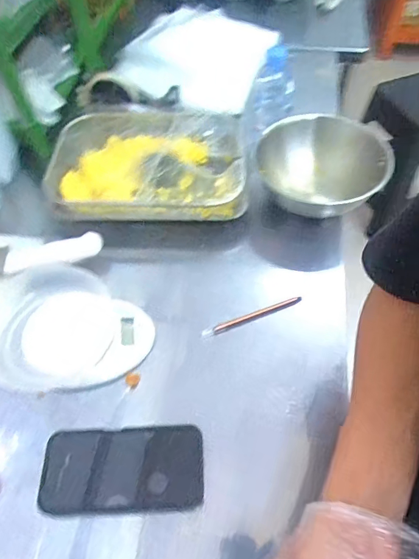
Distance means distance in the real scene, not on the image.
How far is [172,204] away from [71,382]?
0.883 ft

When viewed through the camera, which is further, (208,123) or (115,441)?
(208,123)

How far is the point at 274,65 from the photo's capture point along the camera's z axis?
2.129 feet

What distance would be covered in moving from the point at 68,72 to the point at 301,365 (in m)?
0.68

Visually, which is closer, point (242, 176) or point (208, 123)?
point (242, 176)

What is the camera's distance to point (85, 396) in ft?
1.63

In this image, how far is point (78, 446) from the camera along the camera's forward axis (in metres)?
0.46

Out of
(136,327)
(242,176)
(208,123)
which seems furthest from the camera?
(208,123)

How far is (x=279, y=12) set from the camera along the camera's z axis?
3.721ft

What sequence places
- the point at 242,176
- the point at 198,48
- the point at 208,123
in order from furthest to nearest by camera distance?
1. the point at 198,48
2. the point at 208,123
3. the point at 242,176

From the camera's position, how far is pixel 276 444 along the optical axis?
47.6cm

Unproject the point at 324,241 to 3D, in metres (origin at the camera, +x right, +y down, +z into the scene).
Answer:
(0.187, -0.062, 0.689)

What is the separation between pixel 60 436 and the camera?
46.7cm

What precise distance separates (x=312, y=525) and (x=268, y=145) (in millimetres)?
511

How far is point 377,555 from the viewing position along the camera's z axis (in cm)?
26.6

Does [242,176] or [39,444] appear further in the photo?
[242,176]

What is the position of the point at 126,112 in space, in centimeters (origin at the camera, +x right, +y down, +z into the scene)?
(-14.0, -28.2, 71.9)

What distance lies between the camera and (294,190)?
67.7 cm

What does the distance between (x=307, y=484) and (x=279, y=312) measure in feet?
0.67

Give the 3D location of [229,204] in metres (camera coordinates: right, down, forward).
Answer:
(0.028, -0.107, 0.609)

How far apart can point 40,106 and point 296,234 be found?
0.50m

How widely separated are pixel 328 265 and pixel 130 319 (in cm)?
35.5

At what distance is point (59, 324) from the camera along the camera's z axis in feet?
1.71
